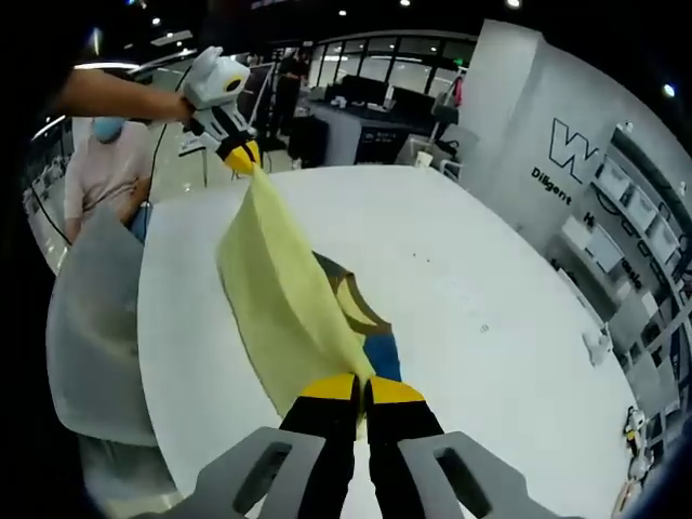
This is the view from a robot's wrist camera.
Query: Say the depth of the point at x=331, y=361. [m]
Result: approx. 0.132 m
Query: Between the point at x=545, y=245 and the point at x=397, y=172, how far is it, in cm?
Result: approx. 200.7 cm
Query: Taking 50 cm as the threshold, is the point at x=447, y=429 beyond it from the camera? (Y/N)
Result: N
